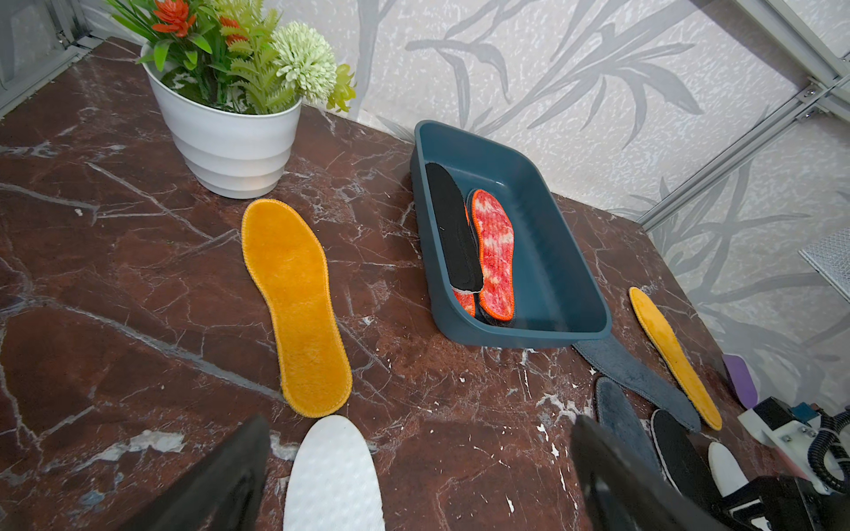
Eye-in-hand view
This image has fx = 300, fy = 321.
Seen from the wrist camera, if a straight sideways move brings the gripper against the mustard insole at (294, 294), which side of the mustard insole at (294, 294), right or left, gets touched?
right
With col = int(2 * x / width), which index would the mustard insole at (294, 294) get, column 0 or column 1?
column 0
